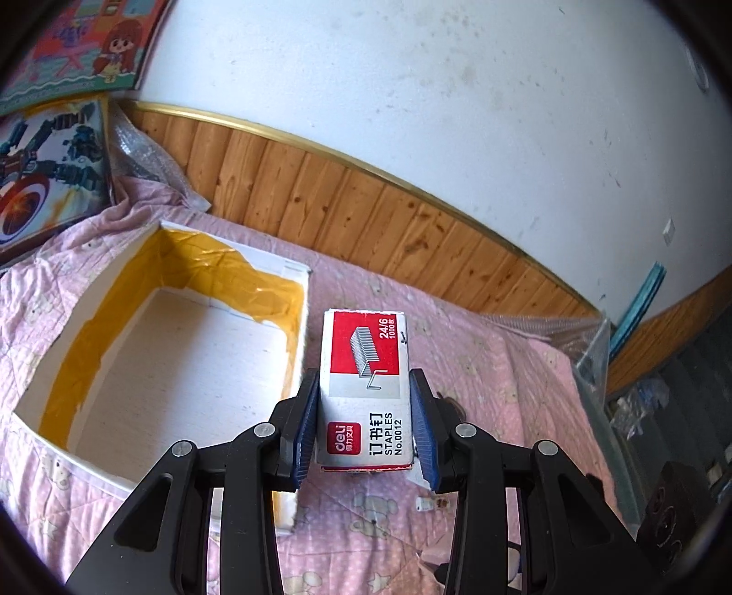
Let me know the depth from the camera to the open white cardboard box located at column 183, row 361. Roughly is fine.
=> 299 mm
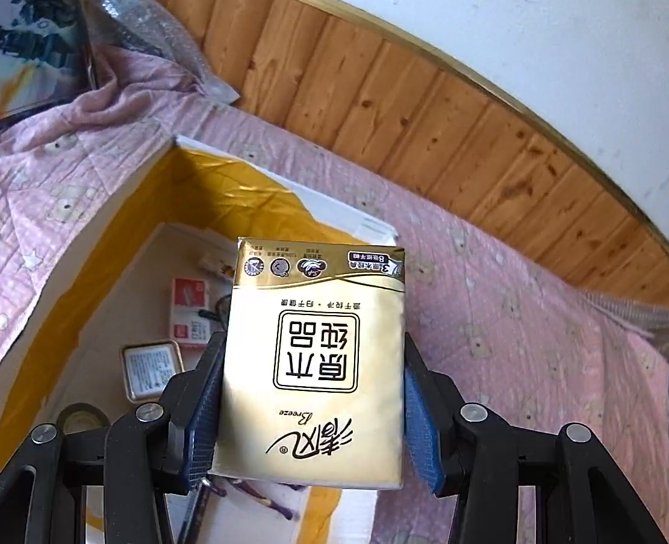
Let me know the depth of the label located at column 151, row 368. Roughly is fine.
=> 242 mm
